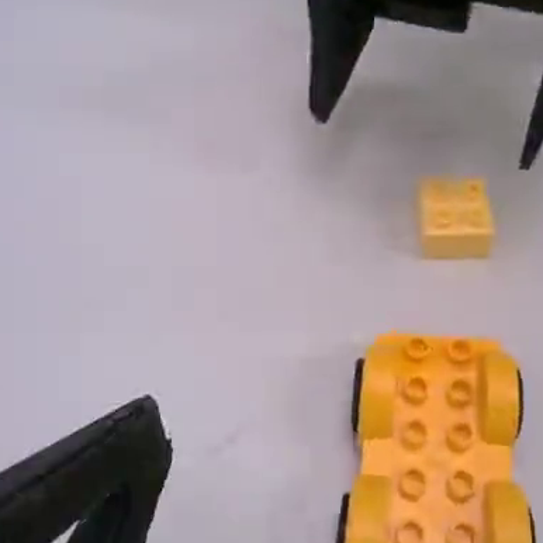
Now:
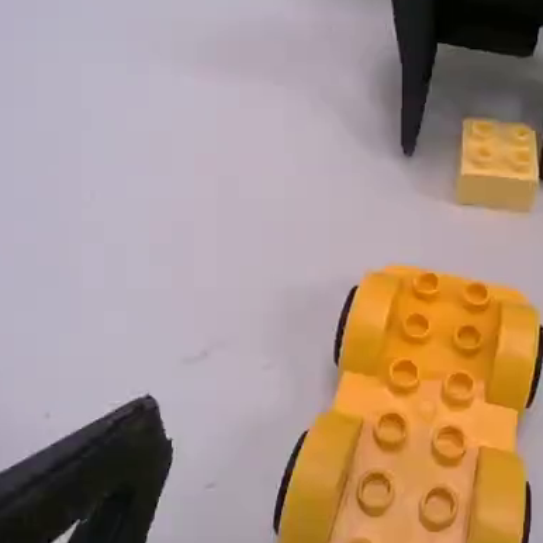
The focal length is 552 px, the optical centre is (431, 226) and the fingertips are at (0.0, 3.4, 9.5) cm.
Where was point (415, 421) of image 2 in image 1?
[431, 471]
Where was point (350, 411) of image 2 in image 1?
[378, 473]
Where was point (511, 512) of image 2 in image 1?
[521, 534]
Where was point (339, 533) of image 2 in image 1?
out of view
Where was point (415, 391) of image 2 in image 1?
[426, 446]
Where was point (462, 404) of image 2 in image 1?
[465, 449]
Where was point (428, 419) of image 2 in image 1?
[440, 468]
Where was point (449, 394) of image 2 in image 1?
[453, 443]
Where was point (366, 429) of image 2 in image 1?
[392, 486]
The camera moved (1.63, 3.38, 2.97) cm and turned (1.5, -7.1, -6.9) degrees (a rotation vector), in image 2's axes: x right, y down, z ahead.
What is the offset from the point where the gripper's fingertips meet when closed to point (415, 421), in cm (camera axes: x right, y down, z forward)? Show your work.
Match in image 1: (431, 471)
Lens distortion: small
With the camera's turn undone = (431, 471) rotated by (-1.5, 7.1, 6.9) degrees = (469, 492)
Parallax in y = 492 - 421 = 71 px
Pixels from centre = 492 - 226 = 266 px
Depth = (focal length × move down - pixels from centre × move ahead) / parallax = (552 × 3.38 - 266 × 2.97) / 71 = (1865.76 - 790.02) / 71 = 1075.74 / 71 = 15.2 cm
Right of the camera = (x - centre x) × depth / focal length = (415 - 431) × 15.2 / 552 = -0.4 cm
Down from the camera = (y - centre y) × depth / focal length = (421 - 226) × 15.2 / 552 = 5.4 cm
Offset = (right, down, depth) - fingertips = (-0.4, 5.4, 15.2) - (0.0, 3.4, 9.5) = (-0.4, 2.0, 5.7) cm
Would the fingertips close on that exact spot? no
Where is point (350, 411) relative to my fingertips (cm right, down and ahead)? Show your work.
Match in image 1: (378, 473)
Lens distortion: small
With the camera's turn undone = (378, 473) rotated by (-1.5, 7.1, 6.9) degrees = (416, 484)
Parallax in y = 484 - 411 = 73 px
Pixels from centre = 484 - 226 = 258 px
Depth = (focal length × move down - pixels from centre × move ahead) / parallax = (552 × 3.38 - 258 × 2.97) / 73 = (1865.76 - 766.26) / 73 = 1099.5 / 73 = 15.1 cm
Right of the camera = (x - centre x) × depth / focal length = (350 - 431) × 15.1 / 552 = -2.2 cm
Down from the camera = (y - centre y) × depth / focal length = (411 - 226) × 15.1 / 552 = 5.1 cm
Offset = (right, down, depth) - fingertips = (-2.2, 5.1, 15.1) - (0.0, 3.4, 9.5) = (-2.2, 1.7, 5.6) cm
Would the fingertips close on that exact spot? no
